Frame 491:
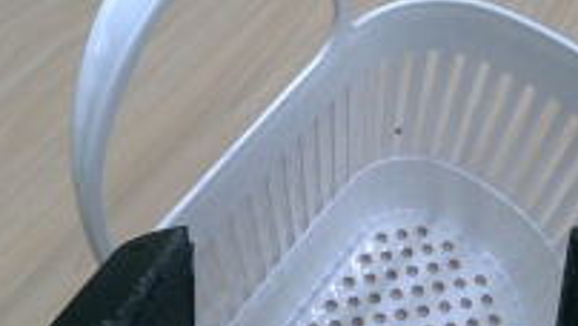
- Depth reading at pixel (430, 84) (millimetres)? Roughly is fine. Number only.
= 203
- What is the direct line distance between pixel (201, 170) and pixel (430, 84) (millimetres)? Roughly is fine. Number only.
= 117
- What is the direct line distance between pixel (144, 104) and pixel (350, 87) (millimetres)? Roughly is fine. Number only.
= 140
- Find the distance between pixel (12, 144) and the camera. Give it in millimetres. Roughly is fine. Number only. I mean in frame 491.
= 290
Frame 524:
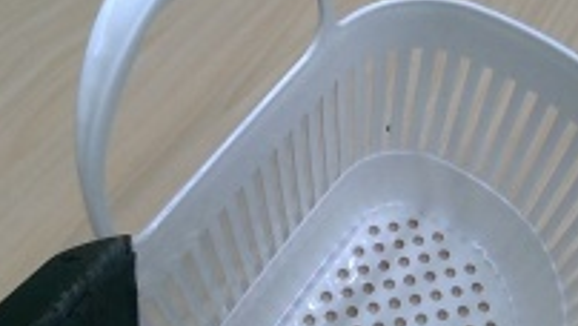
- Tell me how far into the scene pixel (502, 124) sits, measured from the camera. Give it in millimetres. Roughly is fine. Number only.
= 209
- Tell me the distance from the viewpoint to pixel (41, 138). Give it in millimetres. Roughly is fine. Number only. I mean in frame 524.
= 302
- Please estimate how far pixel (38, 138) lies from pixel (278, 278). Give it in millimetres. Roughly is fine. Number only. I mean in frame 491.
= 143
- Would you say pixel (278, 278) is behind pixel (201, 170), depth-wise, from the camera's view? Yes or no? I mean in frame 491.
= No.
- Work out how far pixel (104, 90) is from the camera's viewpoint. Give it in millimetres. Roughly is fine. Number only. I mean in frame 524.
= 117
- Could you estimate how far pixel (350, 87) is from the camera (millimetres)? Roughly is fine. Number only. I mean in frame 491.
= 190
